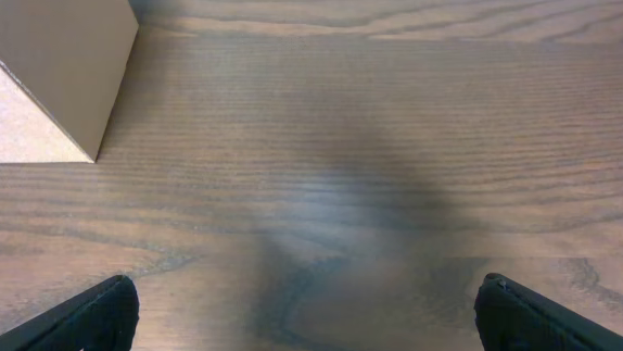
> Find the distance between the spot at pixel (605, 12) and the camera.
31.1 cm
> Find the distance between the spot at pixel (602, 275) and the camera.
19.4 cm
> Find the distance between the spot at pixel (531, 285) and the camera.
19.0 cm
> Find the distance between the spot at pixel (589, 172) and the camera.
22.7 cm
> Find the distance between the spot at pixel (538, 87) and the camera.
26.3 cm
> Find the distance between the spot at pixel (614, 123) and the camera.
24.8 cm
